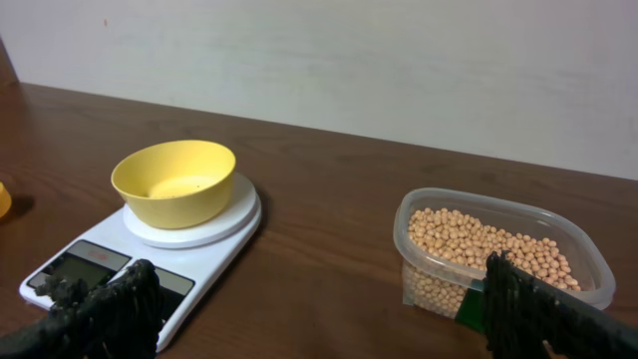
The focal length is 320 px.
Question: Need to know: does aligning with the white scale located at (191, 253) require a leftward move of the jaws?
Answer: yes

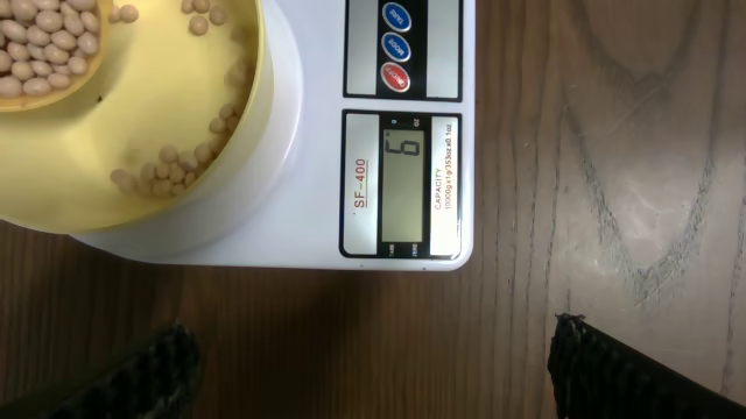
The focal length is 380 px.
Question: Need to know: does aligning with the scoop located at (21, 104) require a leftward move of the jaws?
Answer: yes

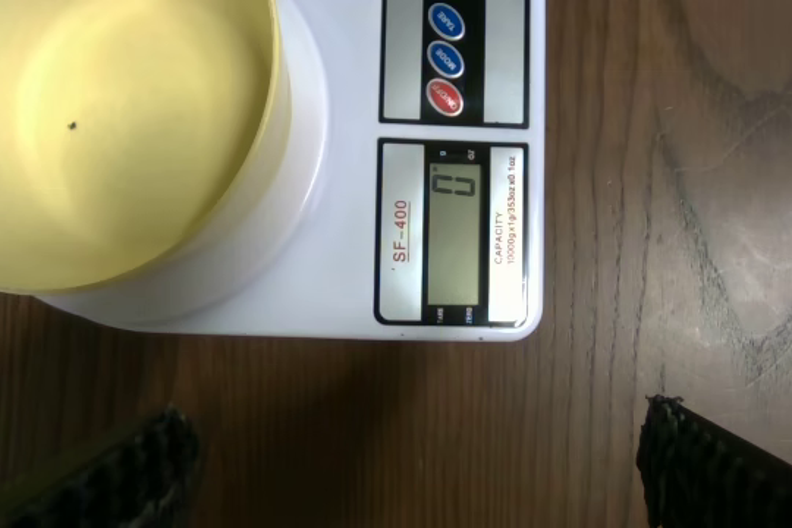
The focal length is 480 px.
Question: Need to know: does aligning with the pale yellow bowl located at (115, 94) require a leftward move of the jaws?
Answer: yes

